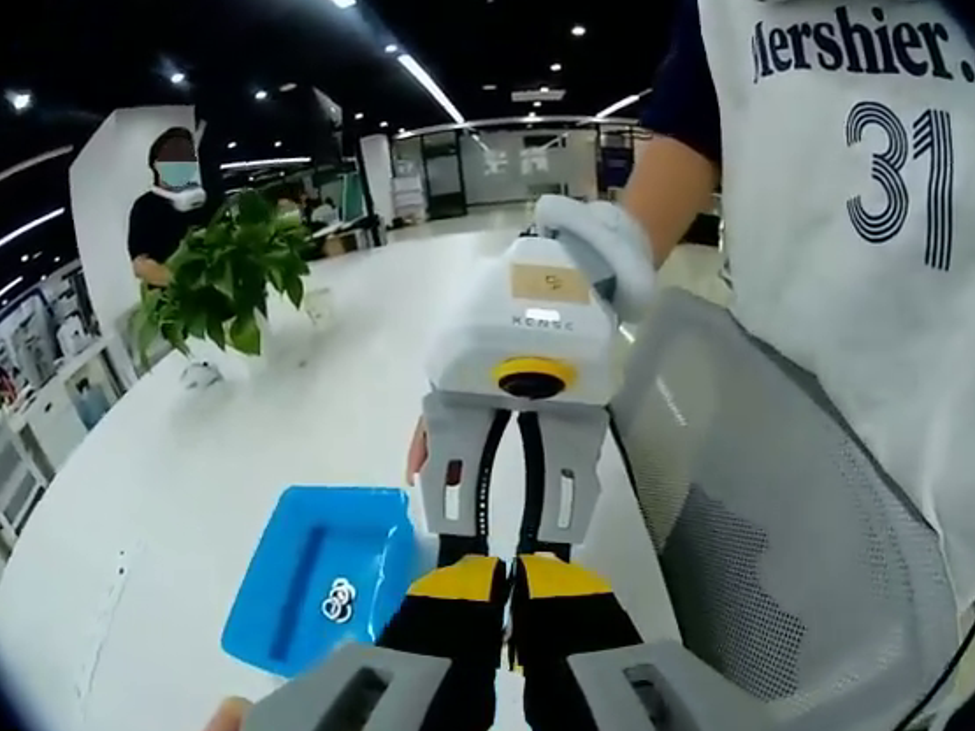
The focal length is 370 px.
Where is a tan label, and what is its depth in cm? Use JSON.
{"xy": [531, 282], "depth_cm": 11.7}
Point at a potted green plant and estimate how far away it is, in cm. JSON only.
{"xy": [227, 264], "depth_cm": 42.2}
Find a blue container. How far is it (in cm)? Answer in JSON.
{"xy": [325, 536], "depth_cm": 29.7}
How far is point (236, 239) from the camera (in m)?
0.456
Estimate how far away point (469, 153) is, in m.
5.085
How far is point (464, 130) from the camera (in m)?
4.838
